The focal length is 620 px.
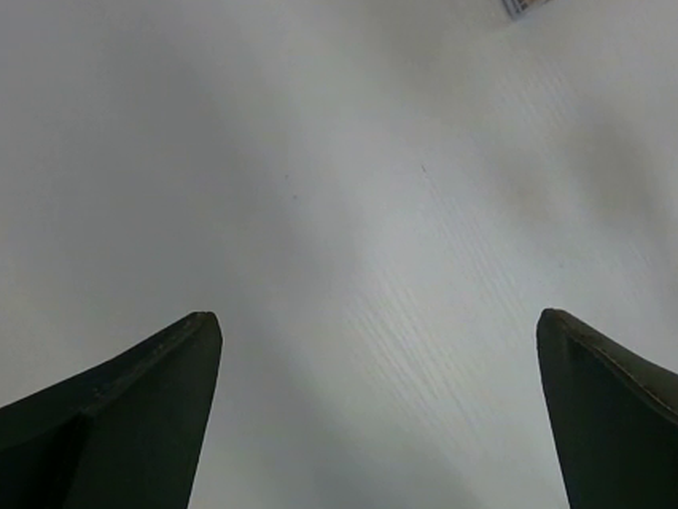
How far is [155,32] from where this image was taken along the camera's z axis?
39.1 centimetres

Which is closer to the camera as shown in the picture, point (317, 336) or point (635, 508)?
point (635, 508)

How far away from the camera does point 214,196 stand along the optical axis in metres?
0.402

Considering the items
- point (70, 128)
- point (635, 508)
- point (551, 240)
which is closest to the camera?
point (635, 508)

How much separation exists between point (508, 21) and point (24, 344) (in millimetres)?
376

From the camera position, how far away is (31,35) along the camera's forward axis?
1.269ft

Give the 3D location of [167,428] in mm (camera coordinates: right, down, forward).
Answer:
(-31, 32, 115)

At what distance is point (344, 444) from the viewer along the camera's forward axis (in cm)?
42.0

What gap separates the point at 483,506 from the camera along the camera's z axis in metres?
0.431

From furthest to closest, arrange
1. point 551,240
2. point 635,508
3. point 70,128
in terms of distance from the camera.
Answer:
point 551,240, point 70,128, point 635,508

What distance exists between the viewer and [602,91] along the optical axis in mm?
413

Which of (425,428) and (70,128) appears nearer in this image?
(70,128)

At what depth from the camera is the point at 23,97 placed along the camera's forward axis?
389mm

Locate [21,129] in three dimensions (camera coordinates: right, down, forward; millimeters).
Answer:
(-196, -77, 391)

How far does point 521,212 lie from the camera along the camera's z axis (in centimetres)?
41.6

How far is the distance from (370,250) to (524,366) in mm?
135

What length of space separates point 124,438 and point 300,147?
32.1 cm

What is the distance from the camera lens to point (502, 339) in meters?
0.422

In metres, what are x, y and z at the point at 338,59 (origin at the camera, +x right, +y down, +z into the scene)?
(0.000, -0.126, 0.400)

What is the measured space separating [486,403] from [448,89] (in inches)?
8.44

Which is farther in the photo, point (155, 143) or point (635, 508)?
point (155, 143)

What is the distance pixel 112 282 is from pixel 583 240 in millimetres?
314

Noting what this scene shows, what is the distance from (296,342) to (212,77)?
0.587 ft
